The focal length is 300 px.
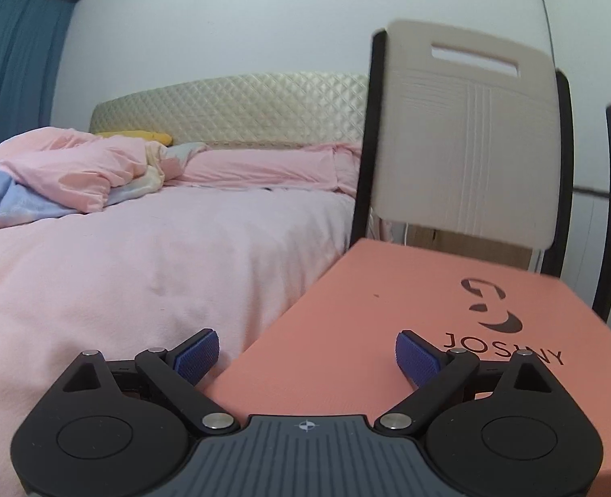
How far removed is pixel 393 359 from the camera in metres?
0.136

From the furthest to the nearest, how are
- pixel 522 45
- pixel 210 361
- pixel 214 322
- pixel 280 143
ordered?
pixel 280 143 → pixel 522 45 → pixel 214 322 → pixel 210 361

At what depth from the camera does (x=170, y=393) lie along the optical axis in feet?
0.225

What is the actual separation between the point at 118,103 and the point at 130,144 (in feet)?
3.826

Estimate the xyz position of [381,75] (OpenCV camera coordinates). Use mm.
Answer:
(112, -259, 389)

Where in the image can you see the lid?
(411, 326)

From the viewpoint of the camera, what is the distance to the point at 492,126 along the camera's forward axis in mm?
352

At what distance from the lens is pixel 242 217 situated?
1.100 feet

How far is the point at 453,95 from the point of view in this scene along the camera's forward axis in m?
0.364

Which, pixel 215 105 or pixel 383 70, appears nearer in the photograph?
pixel 383 70

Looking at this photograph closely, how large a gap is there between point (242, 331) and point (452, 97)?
41.8 cm

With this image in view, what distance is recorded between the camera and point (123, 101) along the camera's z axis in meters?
1.417

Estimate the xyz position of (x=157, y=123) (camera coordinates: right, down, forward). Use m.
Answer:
(-0.763, -0.655, 1.338)

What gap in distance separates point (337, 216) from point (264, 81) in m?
0.997

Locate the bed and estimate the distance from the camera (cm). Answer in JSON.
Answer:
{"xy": [148, 265], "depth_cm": 17.9}

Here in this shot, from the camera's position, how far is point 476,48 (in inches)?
13.38

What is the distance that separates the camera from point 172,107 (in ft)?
4.290

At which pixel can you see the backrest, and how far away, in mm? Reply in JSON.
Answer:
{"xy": [463, 152], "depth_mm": 373}

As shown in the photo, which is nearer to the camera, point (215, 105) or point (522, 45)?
point (522, 45)

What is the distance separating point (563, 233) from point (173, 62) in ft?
6.109
